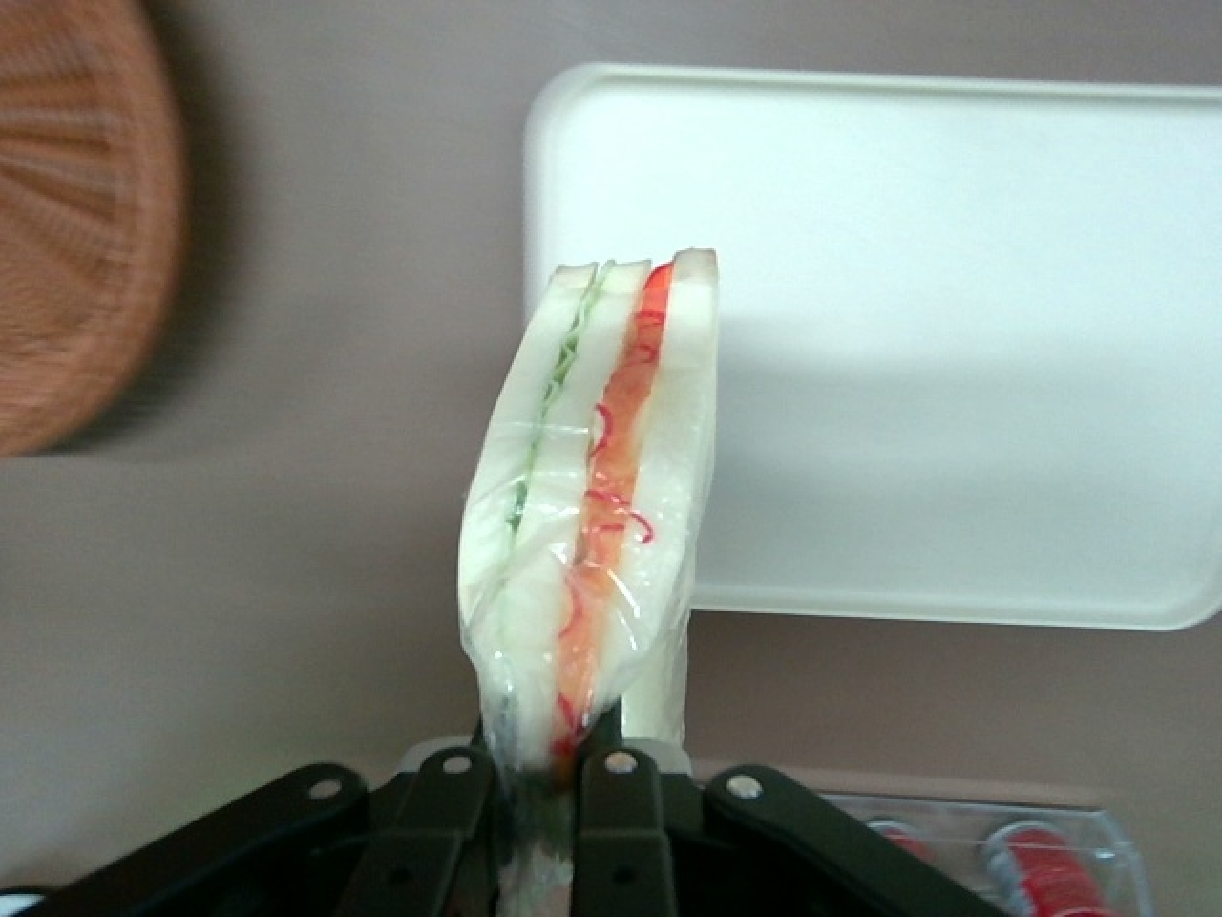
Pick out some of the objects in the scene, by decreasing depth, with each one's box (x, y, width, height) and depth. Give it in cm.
clear plastic container: [823, 793, 330, 124]; 46.2 cm
red cylindrical item: [985, 821, 132, 96]; 44.4 cm
white plastic tray: [525, 67, 697, 562]; 36.5 cm
brown wicker basket: [0, 0, 183, 455]; 33.2 cm

